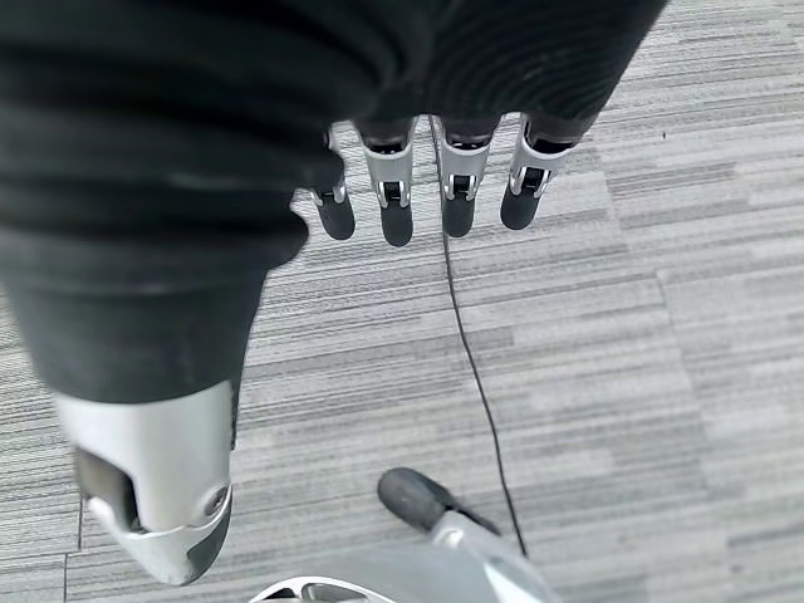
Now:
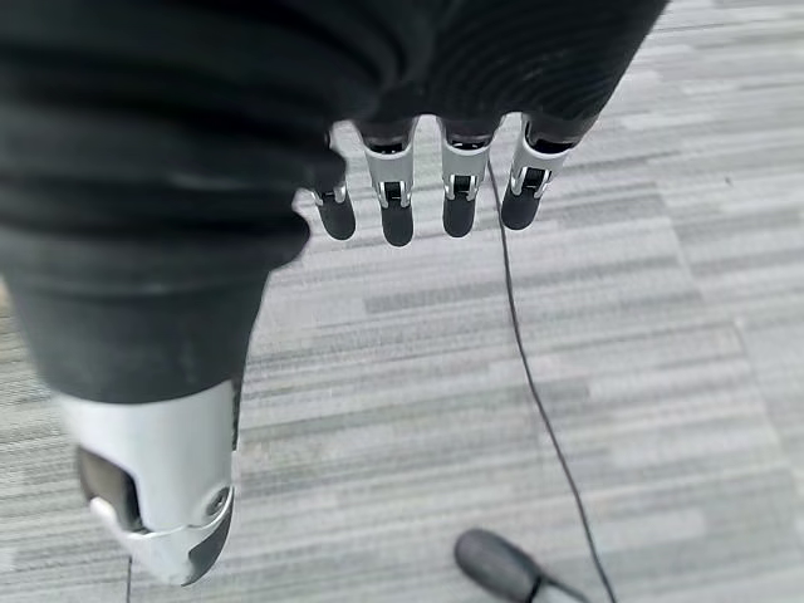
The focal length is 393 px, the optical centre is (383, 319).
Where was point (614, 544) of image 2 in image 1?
[526, 480]
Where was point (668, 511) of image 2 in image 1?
[578, 449]
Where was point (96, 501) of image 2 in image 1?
on the gripper
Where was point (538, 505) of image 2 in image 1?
[458, 444]
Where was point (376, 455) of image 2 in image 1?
[310, 400]
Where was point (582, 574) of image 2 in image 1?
[494, 507]
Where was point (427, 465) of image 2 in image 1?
[358, 409]
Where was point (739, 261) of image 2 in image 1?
[669, 216]
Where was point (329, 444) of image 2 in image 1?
[266, 389]
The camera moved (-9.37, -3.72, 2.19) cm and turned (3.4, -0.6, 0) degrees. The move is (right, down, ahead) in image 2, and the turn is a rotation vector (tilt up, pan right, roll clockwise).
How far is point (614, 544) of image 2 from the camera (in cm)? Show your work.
In image 1: (526, 480)
Lens distortion: small
Corrected for the turn = (526, 480) rotated by (-3.4, 0.6, 0) degrees = (535, 509)
Parallax in x = 535 - 614 = -79 px
Pixels from centre = 535 - 383 = 152 px
Depth = (focal length · move right - pixels from centre · move ahead) / parallax = (393 · (-9.37) - 152 · 2.19) / (-79) = (-3682.41 - 332.88) / (-79) = -4015.29 / (-79) = 50.8 cm
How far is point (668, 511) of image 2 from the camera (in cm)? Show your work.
In image 1: (578, 449)
Lens distortion: small
Corrected for the turn = (578, 449) rotated by (-3.4, 0.6, 0) degrees = (588, 476)
Parallax in x = 588 - 668 = -80 px
Pixels from centre = 588 - 383 = 205 px
Depth = (focal length · move right - pixels from centre · move ahead) / parallax = (393 · (-9.37) - 205 · 2.19) / (-80) = (-3682.41 - 448.95) / (-80) = -4131.36 / (-80) = 51.6 cm
